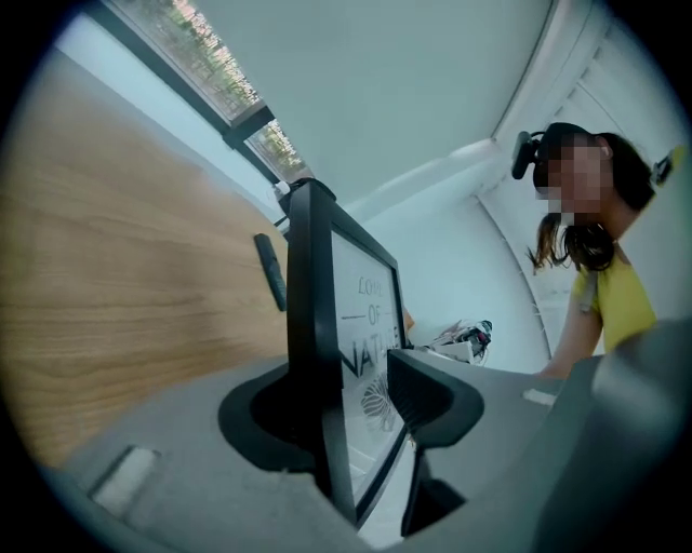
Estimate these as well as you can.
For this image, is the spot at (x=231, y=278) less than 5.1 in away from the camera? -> No.
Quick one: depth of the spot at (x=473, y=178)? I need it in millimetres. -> 1416 mm.
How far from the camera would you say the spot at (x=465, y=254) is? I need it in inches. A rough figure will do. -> 79 in.
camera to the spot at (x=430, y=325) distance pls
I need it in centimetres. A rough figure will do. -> 205 cm.
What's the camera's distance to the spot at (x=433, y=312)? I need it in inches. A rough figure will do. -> 81 in.
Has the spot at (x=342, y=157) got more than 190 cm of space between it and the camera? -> No.
